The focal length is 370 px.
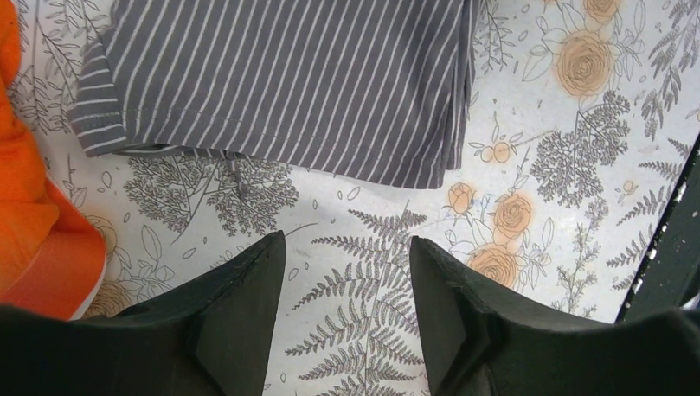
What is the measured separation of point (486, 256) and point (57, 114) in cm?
25.7

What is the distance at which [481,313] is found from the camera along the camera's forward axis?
0.073 metres

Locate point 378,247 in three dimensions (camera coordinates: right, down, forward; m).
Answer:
(0.018, 0.031, 0.228)

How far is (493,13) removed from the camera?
0.720 ft

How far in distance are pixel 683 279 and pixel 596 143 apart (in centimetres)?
13.4

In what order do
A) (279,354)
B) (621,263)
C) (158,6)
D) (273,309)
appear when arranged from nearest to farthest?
(273,309) < (158,6) < (279,354) < (621,263)

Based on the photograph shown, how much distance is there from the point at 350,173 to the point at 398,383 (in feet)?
0.474

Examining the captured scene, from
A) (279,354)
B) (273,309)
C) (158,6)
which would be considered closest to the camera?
(273,309)

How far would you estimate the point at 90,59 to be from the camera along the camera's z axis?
0.186 metres

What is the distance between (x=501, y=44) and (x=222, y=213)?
0.192m

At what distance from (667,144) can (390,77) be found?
0.206 meters

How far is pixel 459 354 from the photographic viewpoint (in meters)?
0.084

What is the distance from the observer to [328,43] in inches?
8.07

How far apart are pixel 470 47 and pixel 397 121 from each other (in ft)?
0.203

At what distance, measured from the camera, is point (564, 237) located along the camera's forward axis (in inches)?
9.92

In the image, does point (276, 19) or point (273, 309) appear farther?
point (276, 19)

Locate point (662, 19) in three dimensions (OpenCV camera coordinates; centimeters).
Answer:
(20.4, -11.7, 24.0)

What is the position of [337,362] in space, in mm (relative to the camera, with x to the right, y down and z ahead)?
(-8, 105, 235)

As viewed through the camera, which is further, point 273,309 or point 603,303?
point 603,303

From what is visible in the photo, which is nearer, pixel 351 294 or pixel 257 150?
pixel 257 150

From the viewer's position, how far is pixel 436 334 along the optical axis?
10.6 cm

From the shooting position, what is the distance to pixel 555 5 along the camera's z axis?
0.225 metres

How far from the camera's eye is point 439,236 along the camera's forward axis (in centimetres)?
23.5
